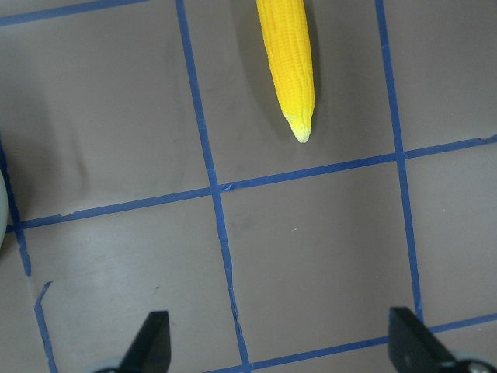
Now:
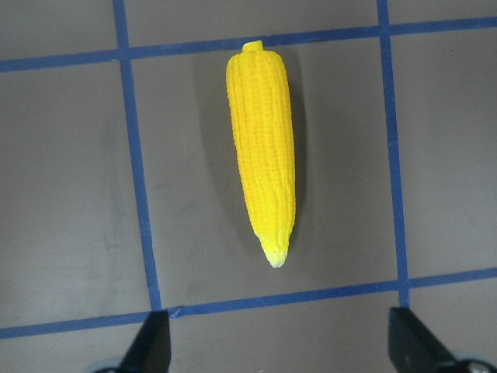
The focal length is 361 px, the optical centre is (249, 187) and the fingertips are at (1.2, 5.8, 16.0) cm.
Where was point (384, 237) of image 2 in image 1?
[382, 119]
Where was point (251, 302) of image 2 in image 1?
[284, 176]
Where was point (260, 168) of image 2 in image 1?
[287, 62]
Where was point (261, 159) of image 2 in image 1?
[287, 55]
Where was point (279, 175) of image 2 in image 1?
[302, 66]
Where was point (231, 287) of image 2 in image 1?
[268, 165]
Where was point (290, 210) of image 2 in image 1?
[310, 95]
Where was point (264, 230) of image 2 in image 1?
[292, 111]
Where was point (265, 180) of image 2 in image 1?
[292, 71]
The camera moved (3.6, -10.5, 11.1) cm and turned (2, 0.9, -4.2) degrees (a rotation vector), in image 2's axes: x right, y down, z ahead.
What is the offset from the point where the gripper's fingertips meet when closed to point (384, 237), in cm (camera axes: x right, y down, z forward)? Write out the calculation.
In image 1: (382, 119)
Lens distortion: small
Corrected for the turn = (382, 119) rotated by (-2, -0.9, 4.2) degrees = (379, 142)
Parallax in y = 142 - 237 = -95 px
Pixels from centre = 142 - 187 = -45 px
Depth = (focal length * move down - pixels from centre * move ahead) / parallax = (361 * (-10.5) - (-45) * 11.1) / (-95) = (-3790.5 - (-499.5)) / (-95) = -3291 / (-95) = 34.6 cm
Right of the camera = (x - centre x) * depth / focal length = (384 - 249) * 34.6 / 361 = 12.9 cm
Down from the camera = (y - centre y) * depth / focal length = (237 - 187) * 34.6 / 361 = 4.8 cm
Offset = (right, down, depth) - fingertips = (12.9, 4.8, 34.6) - (1.2, 5.8, 16.0) = (11.7, -1.0, 18.6) cm
Would closing now pinch that exact spot? no
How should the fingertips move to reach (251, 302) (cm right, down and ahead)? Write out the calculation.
In image 1: (284, 176)
Lens distortion: small
Corrected for the turn = (284, 176) rotated by (-2, -0.9, 4.2) degrees = (279, 191)
Parallax in y = 191 - 302 = -111 px
Pixels from centre = 191 - 187 = 4 px
Depth = (focal length * move down - pixels from centre * move ahead) / parallax = (361 * (-10.5) - 4 * 11.1) / (-111) = (-3790.5 - 44.4) / (-111) = -3834.9 / (-111) = 34.5 cm
Right of the camera = (x - centre x) * depth / focal length = (251 - 249) * 34.5 / 361 = 0.2 cm
Down from the camera = (y - centre y) * depth / focal length = (302 - 187) * 34.5 / 361 = 11.0 cm
Offset = (right, down, depth) - fingertips = (0.2, 11.0, 34.5) - (1.2, 5.8, 16.0) = (-1.0, 5.2, 18.5) cm
Would closing now pinch that exact spot? no
